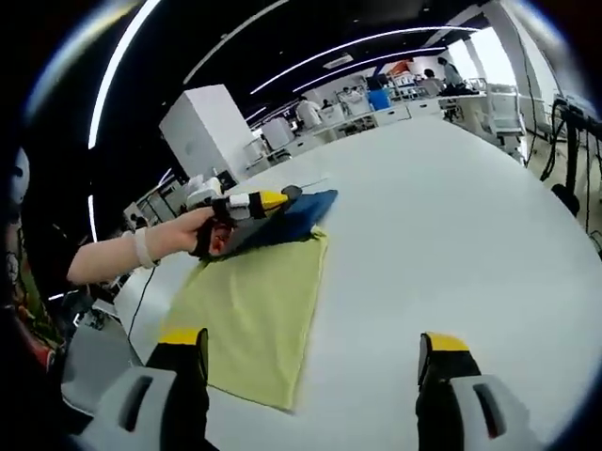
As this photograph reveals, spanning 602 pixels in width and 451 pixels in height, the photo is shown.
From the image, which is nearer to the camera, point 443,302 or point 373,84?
point 443,302

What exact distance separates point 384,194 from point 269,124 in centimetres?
240.8

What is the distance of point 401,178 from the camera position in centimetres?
33.5

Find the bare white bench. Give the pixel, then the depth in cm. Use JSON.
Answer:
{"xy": [451, 244], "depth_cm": 17.1}

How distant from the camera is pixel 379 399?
0.324ft

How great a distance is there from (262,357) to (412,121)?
1.01 meters

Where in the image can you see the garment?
(282, 212)

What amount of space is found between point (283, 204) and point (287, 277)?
13.4 centimetres

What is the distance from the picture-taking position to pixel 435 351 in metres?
0.07

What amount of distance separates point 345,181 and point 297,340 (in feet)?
1.17

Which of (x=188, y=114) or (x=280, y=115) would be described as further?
(x=280, y=115)

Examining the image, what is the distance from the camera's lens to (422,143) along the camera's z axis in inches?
17.17

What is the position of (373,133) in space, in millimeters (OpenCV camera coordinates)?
(285, -480, 775)

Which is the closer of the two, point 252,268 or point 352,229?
point 352,229

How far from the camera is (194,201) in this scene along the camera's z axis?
0.30m

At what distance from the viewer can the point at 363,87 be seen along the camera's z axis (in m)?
4.51

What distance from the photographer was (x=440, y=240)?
184 mm

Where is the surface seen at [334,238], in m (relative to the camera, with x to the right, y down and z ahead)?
(0.034, -0.002, 0.282)

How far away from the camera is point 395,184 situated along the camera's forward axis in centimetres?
32.4

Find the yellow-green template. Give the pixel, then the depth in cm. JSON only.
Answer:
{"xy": [257, 315], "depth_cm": 22.3}
